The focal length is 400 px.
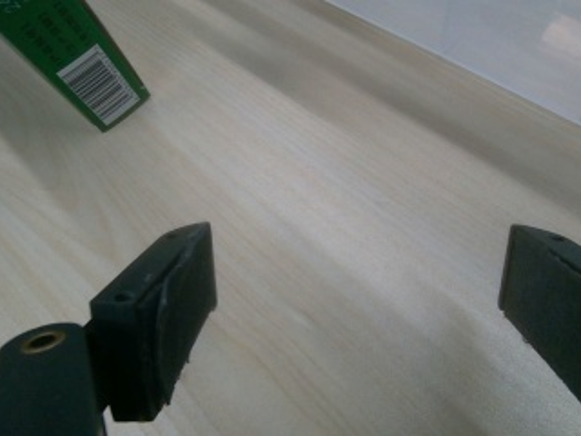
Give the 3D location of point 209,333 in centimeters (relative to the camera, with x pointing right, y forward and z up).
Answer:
(-2.7, 13.6, -3.9)

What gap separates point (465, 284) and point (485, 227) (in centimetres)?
2.2

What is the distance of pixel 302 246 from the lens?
0.472 feet

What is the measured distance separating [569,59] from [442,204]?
9.1 cm

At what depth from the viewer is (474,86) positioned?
6.36 inches

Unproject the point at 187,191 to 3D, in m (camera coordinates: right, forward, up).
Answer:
(-0.041, 0.164, 0.011)

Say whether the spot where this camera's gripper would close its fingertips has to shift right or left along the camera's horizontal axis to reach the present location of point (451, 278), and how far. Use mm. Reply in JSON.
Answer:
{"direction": "right", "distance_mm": 36}

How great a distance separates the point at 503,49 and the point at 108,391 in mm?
190

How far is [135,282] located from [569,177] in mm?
147

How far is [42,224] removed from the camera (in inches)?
6.68

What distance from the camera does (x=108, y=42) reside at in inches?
6.16

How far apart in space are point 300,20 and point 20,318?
177mm

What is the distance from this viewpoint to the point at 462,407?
0.367 ft

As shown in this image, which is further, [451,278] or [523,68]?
[523,68]

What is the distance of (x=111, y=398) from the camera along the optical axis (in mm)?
68

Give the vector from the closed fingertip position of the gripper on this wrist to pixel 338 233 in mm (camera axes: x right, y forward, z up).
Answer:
(0, 32, 1)

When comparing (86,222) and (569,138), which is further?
(86,222)

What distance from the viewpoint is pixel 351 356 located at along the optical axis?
0.406ft

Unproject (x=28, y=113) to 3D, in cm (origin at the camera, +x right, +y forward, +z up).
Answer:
(-12.8, 20.2, 5.1)

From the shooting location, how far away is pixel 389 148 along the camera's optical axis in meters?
0.16

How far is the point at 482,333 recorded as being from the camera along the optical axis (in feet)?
0.39

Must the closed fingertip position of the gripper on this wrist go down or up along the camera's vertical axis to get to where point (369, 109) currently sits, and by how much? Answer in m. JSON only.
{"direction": "up", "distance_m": 0.052}

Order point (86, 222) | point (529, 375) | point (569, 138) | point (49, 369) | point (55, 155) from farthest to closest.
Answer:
1. point (55, 155)
2. point (86, 222)
3. point (569, 138)
4. point (529, 375)
5. point (49, 369)

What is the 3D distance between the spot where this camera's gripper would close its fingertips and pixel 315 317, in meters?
0.04

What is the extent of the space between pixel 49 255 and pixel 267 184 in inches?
3.54

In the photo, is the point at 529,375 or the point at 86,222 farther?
the point at 86,222

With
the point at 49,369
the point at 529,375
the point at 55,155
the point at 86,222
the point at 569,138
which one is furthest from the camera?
the point at 55,155
